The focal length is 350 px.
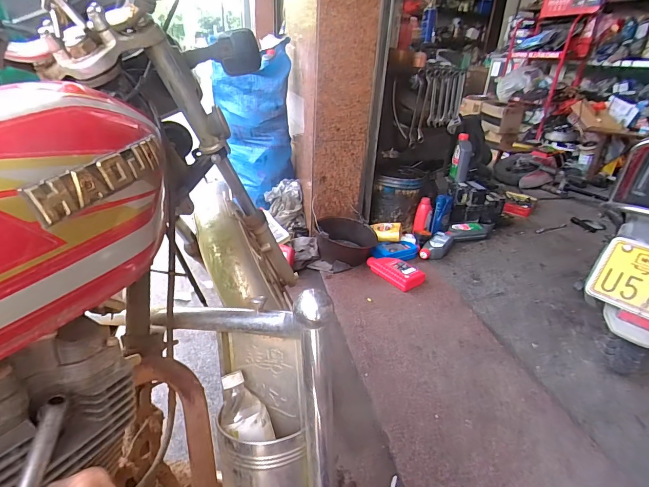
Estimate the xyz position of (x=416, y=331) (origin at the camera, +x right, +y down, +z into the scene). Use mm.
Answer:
(313, 301, 1201)

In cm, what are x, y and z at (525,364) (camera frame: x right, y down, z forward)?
(63.4, 38.1, 110.8)

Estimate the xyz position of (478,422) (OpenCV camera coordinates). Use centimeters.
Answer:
(40.2, 46.8, 91.8)

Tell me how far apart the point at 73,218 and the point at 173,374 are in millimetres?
305

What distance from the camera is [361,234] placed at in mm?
1607

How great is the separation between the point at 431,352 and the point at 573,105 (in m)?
2.182

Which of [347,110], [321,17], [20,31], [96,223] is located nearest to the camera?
[96,223]

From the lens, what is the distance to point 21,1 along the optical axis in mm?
461

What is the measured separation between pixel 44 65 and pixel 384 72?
1144mm

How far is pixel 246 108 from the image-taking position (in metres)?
1.589

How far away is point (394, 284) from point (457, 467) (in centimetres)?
70.5

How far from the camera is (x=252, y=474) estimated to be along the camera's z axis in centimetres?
44.2

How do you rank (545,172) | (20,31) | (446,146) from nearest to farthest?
(20,31)
(446,146)
(545,172)

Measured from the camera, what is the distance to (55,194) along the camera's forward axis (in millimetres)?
271

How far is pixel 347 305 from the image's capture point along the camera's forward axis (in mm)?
1284

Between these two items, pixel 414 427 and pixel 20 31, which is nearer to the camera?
pixel 20 31

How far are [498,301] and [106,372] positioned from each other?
4.480ft

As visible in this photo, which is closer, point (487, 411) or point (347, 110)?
point (487, 411)

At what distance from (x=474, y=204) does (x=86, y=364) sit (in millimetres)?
1728

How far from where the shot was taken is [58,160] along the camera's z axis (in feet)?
0.907

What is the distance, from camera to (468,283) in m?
1.473

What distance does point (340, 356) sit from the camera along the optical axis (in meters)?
1.106

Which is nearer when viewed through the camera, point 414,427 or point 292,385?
point 292,385
